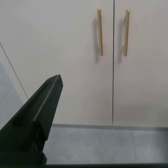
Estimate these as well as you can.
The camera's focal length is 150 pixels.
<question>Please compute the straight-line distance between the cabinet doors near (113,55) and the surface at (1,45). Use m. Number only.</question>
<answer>0.391</answer>
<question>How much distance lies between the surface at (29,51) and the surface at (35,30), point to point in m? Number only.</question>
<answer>0.088</answer>
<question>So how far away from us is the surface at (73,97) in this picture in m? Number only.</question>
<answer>0.695</answer>
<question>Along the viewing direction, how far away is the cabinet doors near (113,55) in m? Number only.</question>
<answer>0.551</answer>
